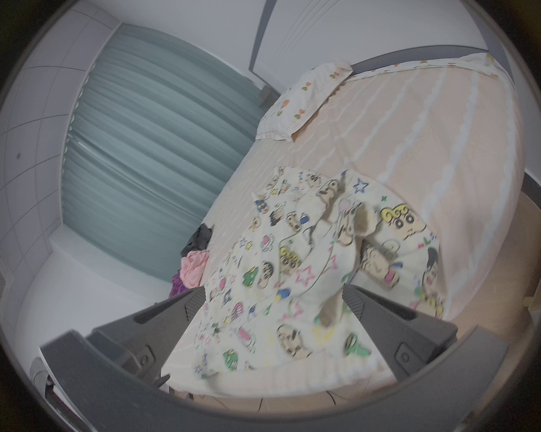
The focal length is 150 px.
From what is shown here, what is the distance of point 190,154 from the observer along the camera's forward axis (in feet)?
4.598

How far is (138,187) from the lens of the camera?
138.9cm

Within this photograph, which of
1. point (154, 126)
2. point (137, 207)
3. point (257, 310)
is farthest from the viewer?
point (137, 207)

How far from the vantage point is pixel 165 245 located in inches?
73.06

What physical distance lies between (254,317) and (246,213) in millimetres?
358

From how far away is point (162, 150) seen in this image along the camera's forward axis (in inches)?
50.76

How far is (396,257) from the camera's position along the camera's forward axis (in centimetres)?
11.2

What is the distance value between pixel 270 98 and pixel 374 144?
132.2 centimetres

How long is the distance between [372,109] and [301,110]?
10.63 inches

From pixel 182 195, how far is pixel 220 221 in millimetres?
1168

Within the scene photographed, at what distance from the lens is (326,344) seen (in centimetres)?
9.9

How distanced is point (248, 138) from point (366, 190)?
1.591 m

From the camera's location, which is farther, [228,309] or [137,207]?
[137,207]

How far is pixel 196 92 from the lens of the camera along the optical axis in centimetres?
109.6

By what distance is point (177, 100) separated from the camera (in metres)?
1.084

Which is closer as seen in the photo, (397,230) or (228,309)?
(397,230)

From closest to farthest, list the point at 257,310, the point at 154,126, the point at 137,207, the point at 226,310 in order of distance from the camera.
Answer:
the point at 257,310 → the point at 226,310 → the point at 154,126 → the point at 137,207

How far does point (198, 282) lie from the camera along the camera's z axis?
0.578 metres

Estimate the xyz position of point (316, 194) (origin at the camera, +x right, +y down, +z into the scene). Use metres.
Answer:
(0.071, -0.034, 0.220)

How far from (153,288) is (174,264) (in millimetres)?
688

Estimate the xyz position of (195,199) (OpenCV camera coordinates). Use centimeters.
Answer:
(-91.5, -20.8, 165.0)

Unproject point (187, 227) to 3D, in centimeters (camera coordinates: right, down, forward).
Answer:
(-111.3, 14.9, 179.9)

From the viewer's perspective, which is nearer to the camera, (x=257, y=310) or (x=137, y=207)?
(x=257, y=310)
